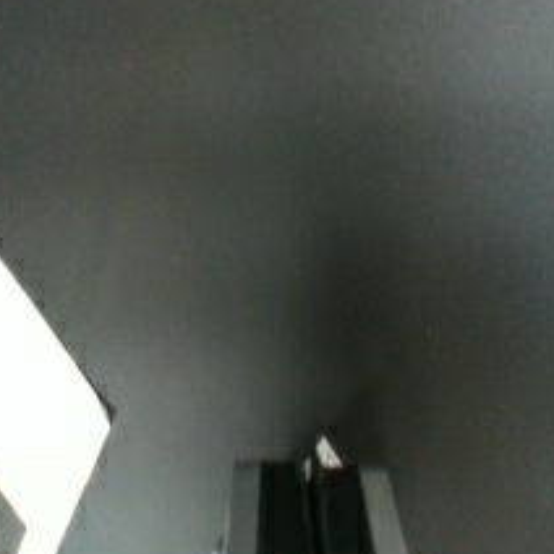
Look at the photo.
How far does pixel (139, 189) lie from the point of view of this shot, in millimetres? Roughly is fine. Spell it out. One hundred four millimetres.
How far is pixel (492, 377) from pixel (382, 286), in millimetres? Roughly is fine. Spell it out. Twenty-seven millimetres.
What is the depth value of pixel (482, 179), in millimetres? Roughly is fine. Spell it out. Eighty-five millimetres.
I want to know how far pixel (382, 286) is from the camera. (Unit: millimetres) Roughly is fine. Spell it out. Ninety-five millimetres.
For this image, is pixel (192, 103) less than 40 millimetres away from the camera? Nope.
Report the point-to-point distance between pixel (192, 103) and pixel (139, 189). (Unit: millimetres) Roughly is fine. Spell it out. Twenty millimetres.
